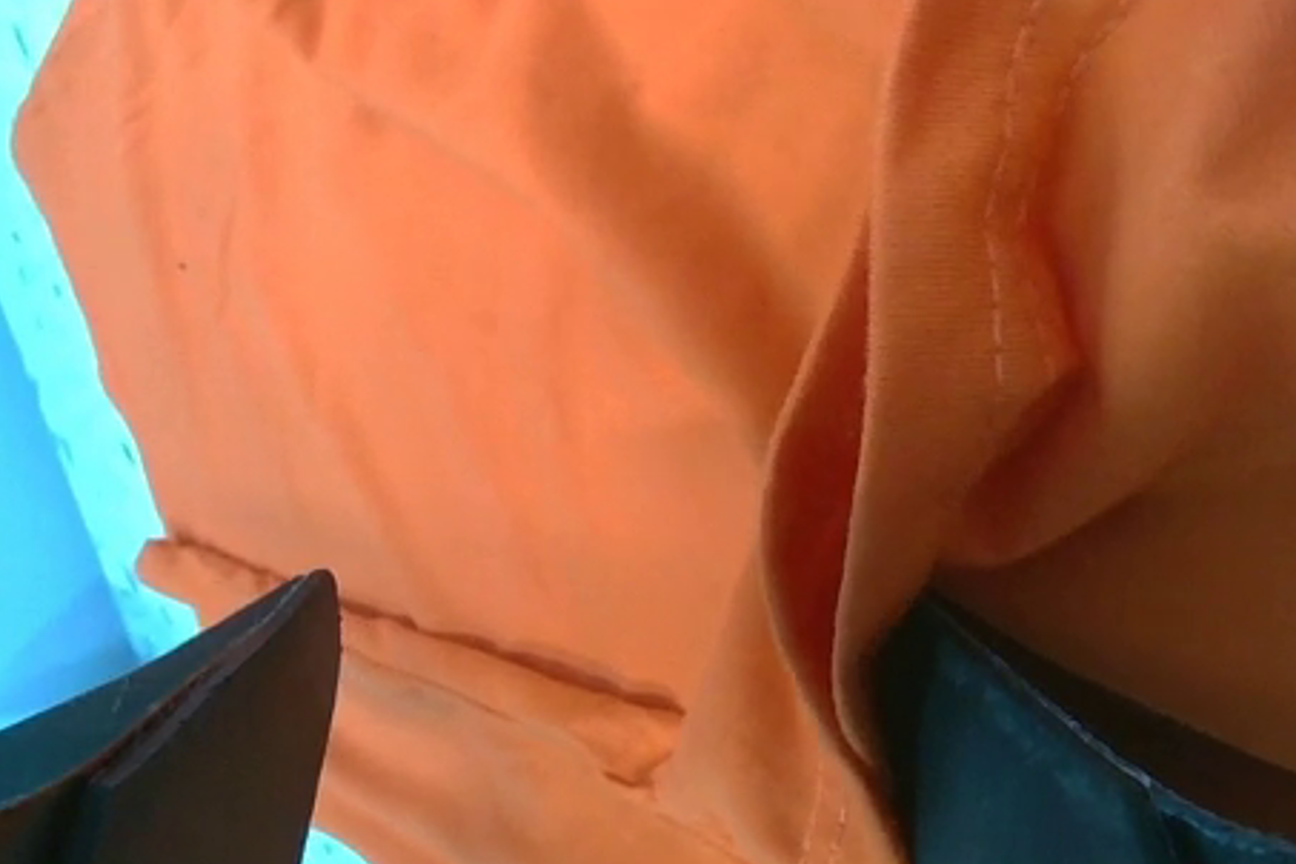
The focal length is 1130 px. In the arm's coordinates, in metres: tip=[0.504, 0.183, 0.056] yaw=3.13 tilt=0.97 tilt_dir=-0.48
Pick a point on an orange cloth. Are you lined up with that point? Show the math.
Orange cloth: at (656, 213)
Where the gripper would land if lowered straight down: (776, 519)
Gap right in the picture: about -0.019 m
Gap up in the picture: about 0.043 m
Picture right, in the arm's axes = (cos(yaw), sin(yaw)) = (cos(3.13), sin(3.13)) = (-1.000, 0.012)
Picture up, in the arm's axes = (-sin(yaw), cos(yaw)) = (-0.012, -1.000)
Move = gap right * picture right + gap up * picture up = -0.019 * (-1.000, 0.012) + 0.043 * (-0.012, -1.000) = (0.018, -0.043) m
New position = tip + move = (0.504, 0.183) + (0.018, -0.043) = (0.522, 0.140) m
Distance to move = sqrt(0.018^2 + (-0.043)^2) = 0.047 m
Lined up (within 0.02 m)? 0.047 >= 0.02, so no
